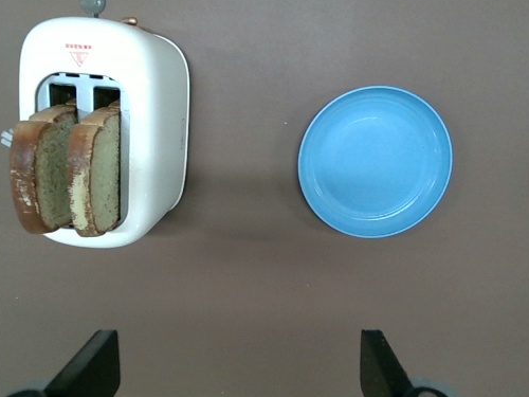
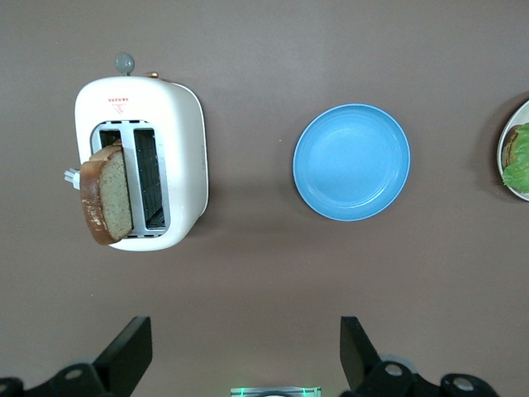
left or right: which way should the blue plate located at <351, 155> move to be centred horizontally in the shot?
left
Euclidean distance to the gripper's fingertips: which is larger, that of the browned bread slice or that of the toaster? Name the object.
the toaster
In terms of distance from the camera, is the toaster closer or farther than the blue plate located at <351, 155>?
closer
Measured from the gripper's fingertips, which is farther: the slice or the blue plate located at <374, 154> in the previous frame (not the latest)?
the blue plate
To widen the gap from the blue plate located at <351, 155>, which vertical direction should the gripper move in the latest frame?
down
